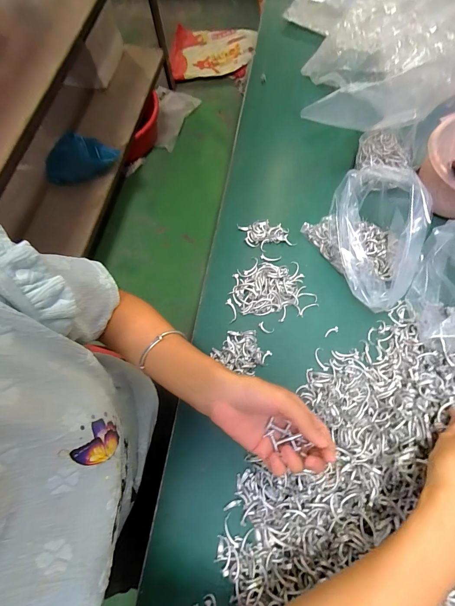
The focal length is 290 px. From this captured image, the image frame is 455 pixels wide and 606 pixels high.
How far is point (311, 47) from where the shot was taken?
1.827 ft

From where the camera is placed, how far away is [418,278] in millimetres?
409

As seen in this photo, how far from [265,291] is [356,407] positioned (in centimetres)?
18.8

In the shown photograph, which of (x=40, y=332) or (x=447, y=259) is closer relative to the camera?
(x=40, y=332)

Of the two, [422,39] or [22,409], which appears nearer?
[22,409]

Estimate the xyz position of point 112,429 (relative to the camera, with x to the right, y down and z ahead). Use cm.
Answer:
(-10.8, 11.9, 27.6)

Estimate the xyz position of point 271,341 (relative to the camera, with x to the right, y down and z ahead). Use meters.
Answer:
(0.060, 0.053, 0.405)

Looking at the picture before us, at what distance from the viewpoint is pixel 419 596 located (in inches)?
7.96

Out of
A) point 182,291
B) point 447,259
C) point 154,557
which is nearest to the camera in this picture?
point 154,557

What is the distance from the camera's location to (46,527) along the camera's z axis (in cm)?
21.5

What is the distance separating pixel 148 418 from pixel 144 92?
4.515 ft

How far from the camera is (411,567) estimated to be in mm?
210

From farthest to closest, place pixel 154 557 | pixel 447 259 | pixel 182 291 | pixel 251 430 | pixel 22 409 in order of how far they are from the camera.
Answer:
pixel 182 291
pixel 447 259
pixel 154 557
pixel 251 430
pixel 22 409

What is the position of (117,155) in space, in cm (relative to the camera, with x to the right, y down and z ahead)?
(-39.9, -53.7, 106.5)

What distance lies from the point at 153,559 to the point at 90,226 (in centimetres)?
116.7

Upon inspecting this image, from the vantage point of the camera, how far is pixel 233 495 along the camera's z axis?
345 mm

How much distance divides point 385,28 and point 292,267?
17.15 inches

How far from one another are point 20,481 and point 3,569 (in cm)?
4.9

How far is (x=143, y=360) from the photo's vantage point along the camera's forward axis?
339 mm

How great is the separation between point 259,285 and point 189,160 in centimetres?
114.4

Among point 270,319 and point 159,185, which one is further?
point 159,185

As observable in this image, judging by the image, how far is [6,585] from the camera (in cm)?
18.3

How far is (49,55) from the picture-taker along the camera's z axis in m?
0.817
